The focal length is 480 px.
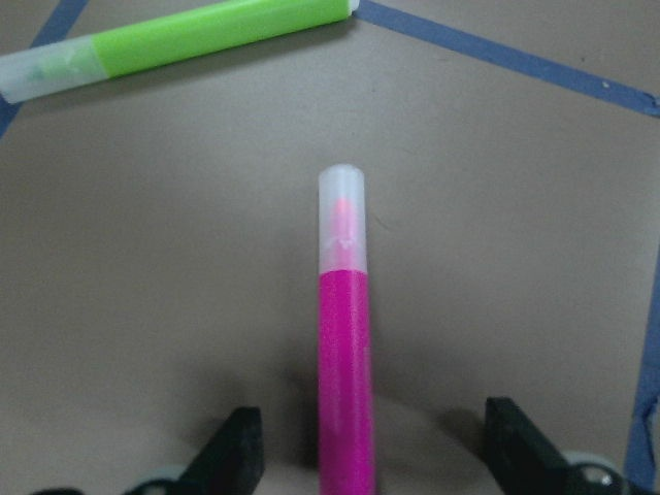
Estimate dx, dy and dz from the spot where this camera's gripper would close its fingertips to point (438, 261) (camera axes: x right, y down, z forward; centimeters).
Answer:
(2.4, -5.3, 0.2)

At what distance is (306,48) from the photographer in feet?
0.605

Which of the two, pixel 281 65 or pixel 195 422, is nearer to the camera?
pixel 195 422

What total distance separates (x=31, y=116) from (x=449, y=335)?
16.5cm

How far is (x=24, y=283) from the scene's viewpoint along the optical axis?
0.155 meters

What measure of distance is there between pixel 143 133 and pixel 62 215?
1.55 inches

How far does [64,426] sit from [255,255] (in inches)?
3.01

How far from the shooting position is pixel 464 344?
0.155 metres

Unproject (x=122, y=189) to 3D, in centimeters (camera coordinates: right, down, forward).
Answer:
(-7.2, -2.0, 16.5)

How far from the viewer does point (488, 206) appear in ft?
0.554

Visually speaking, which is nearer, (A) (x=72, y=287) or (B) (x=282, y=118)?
(A) (x=72, y=287)

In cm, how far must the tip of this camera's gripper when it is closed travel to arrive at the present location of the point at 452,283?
5.4

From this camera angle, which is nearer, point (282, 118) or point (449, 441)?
point (449, 441)

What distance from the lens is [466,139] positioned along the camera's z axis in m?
0.176

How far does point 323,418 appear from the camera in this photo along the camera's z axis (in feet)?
0.450

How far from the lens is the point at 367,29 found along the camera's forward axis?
18.8cm

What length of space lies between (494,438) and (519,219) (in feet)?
0.241

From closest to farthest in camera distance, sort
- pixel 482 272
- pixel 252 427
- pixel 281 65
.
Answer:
pixel 252 427 → pixel 482 272 → pixel 281 65

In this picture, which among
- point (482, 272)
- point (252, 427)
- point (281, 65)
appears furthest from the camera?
point (281, 65)

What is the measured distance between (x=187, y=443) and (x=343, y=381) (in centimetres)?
5.1

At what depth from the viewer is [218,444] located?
0.125 m

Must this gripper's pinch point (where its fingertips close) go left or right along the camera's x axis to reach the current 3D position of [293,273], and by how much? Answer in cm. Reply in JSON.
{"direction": "left", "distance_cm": 2.5}

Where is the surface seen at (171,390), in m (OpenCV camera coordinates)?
(-0.049, 0.044, 0.147)

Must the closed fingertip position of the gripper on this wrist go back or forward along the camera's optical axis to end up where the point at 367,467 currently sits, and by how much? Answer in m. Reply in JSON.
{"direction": "back", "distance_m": 0.027}

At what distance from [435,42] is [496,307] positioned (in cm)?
10.5

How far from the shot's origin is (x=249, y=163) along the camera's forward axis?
17.0 cm

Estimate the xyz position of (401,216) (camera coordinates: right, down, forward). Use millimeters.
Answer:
(24, -11, 167)
